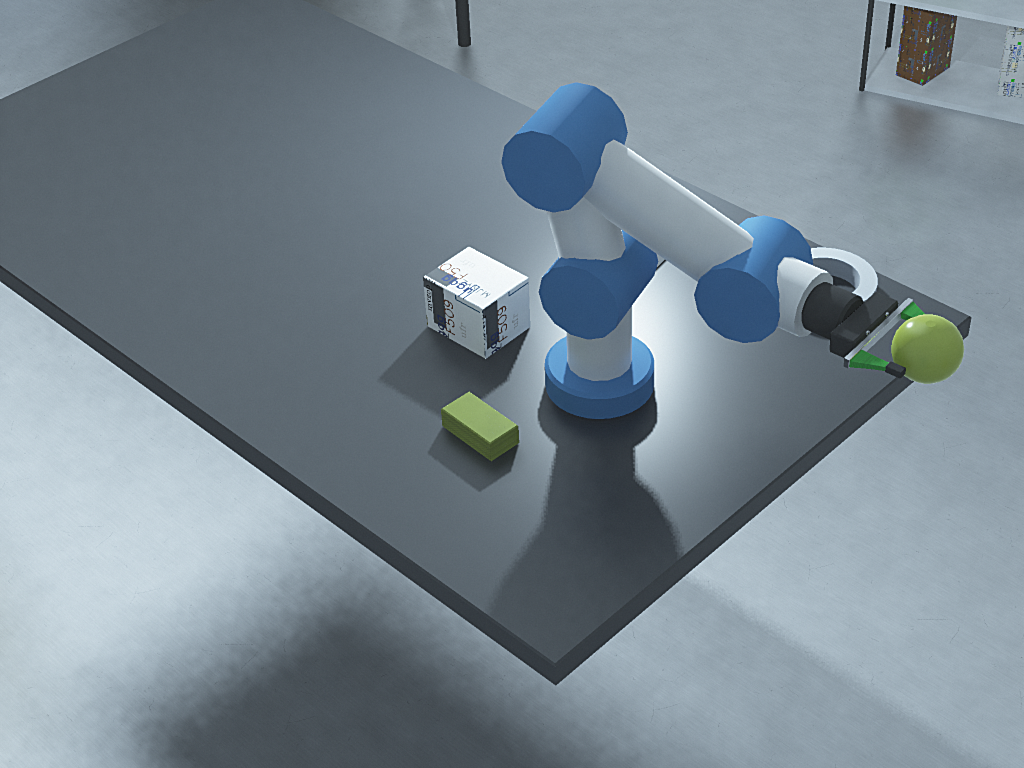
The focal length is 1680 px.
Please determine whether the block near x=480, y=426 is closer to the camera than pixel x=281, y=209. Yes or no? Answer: Yes
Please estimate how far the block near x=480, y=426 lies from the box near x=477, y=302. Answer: 0.16 m
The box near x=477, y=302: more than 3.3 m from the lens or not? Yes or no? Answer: No
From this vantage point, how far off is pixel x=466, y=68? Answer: 3.51 m
